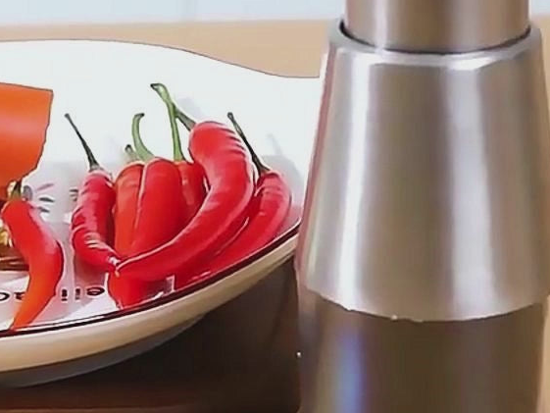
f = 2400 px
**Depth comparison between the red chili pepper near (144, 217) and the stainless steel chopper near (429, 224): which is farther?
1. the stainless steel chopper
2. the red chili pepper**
2

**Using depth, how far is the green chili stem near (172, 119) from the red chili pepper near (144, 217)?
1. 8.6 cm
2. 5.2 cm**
1

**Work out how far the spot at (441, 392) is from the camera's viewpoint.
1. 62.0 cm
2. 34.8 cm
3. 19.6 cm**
1

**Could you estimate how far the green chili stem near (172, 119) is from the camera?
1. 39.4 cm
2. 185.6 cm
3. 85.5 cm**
3

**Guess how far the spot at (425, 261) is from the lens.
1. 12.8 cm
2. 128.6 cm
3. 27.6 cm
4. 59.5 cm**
4

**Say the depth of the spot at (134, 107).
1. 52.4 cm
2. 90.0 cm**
2

